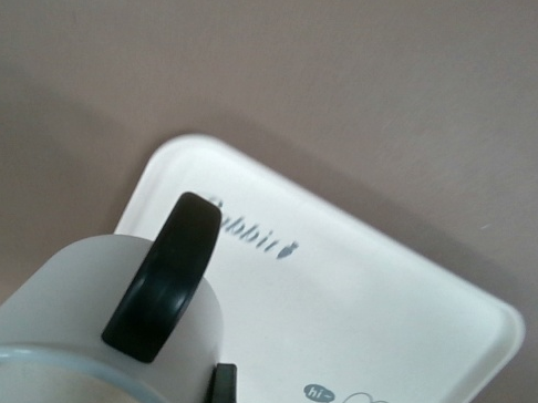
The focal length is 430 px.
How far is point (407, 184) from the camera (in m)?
0.29
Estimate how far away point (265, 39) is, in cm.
25.6
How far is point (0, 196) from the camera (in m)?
0.29
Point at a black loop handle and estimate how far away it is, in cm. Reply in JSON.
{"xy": [158, 295], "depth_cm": 10.1}
